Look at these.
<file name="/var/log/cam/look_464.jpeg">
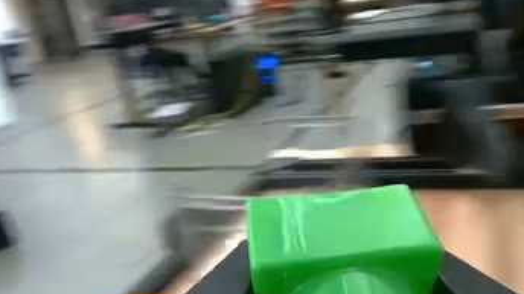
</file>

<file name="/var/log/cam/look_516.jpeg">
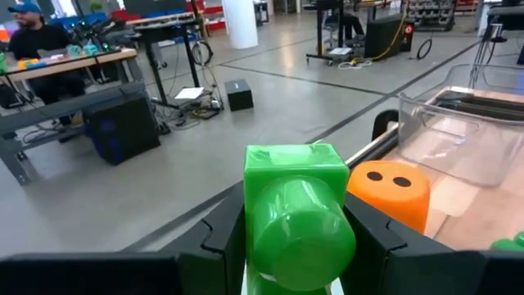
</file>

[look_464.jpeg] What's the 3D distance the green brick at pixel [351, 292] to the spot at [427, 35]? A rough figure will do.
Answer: About 1.1 m apart.
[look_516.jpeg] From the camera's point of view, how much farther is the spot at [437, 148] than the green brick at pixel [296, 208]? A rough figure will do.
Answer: About 0.3 m further away.
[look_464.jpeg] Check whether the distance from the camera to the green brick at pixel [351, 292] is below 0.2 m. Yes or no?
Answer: Yes
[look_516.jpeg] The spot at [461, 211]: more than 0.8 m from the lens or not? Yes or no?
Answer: No
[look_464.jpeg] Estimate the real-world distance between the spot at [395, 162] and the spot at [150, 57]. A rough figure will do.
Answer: I get 4.1 m.
